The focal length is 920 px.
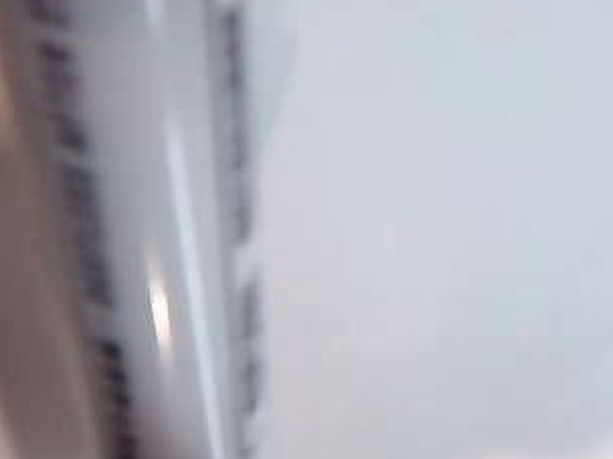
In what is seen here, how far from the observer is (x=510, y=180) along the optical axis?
0.12 metres

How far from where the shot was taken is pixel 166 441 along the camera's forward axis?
94 millimetres

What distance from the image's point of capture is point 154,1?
8.3 cm

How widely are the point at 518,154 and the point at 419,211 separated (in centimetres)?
1.4

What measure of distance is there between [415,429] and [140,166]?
79 millimetres

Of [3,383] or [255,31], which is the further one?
[3,383]

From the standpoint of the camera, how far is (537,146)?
0.11 m

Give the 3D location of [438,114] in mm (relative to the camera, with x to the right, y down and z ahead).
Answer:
(16, -14, 109)

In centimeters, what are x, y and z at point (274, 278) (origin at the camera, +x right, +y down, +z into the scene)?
(-0.4, 0.7, 12.3)

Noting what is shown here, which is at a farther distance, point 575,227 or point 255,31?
point 575,227

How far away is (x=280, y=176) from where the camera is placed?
0.11 meters

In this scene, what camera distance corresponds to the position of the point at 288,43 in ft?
0.33

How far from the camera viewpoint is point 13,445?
14.0 centimetres

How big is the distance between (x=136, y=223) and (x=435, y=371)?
0.07 m

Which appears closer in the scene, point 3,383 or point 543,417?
point 3,383

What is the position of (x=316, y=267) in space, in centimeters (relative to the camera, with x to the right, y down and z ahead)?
(0.1, 0.5, 12.3)

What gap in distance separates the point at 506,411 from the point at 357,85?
0.225 ft

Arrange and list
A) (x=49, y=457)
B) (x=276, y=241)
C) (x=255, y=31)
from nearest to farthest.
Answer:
(x=255, y=31)
(x=276, y=241)
(x=49, y=457)

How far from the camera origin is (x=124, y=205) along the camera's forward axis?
88mm

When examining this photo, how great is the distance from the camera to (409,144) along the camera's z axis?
0.11 meters

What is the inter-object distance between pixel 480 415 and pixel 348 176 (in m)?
0.06

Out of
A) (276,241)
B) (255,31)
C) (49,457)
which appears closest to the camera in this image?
(255,31)

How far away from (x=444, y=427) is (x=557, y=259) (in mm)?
37
